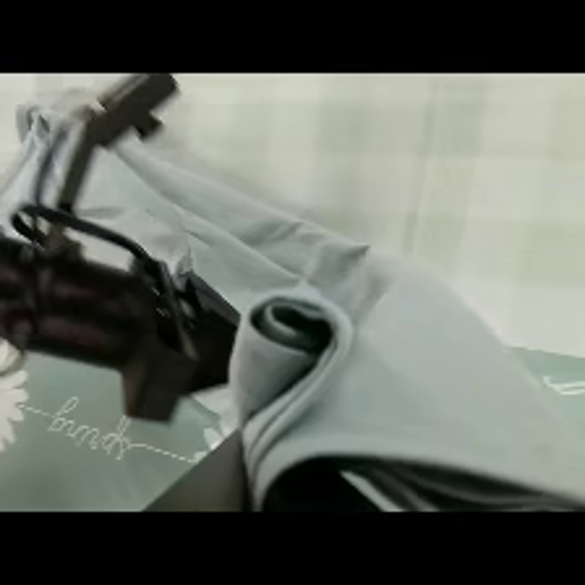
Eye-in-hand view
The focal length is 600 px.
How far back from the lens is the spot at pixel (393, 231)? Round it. approx. 42 cm
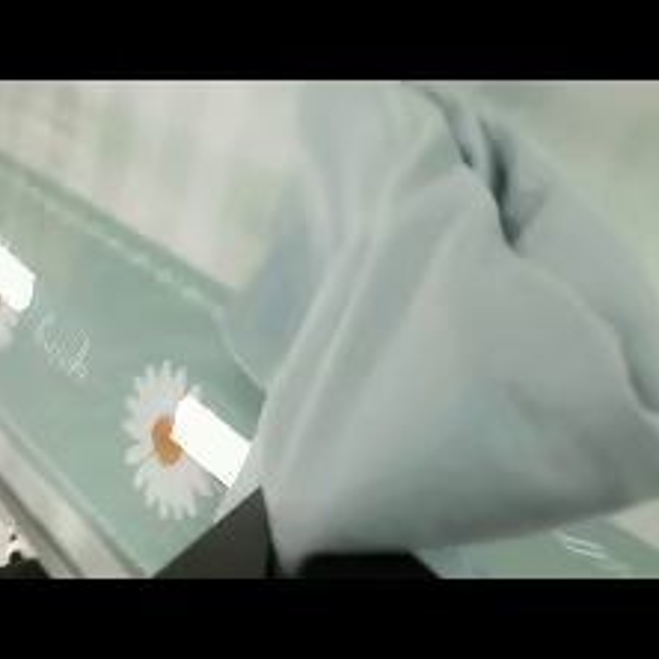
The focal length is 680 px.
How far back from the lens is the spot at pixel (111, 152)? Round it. approx. 56 cm
